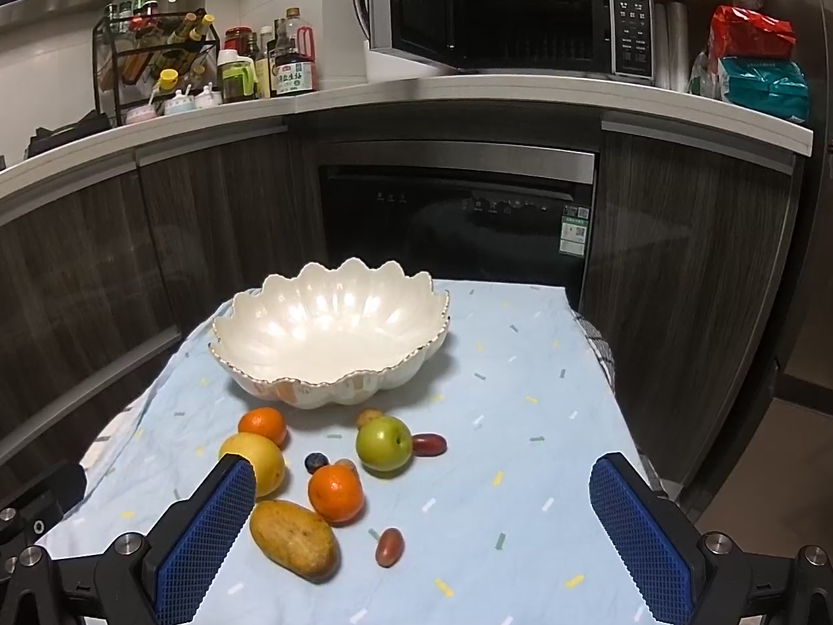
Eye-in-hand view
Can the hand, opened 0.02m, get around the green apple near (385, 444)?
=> No.
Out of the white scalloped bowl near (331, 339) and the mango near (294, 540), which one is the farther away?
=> The white scalloped bowl.
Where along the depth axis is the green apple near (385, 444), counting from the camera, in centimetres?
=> Roughly 32.0cm.
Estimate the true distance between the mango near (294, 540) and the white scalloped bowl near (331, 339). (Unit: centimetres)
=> Roughly 30.8cm.
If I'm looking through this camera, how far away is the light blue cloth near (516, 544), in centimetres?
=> Roughly 26.8cm.
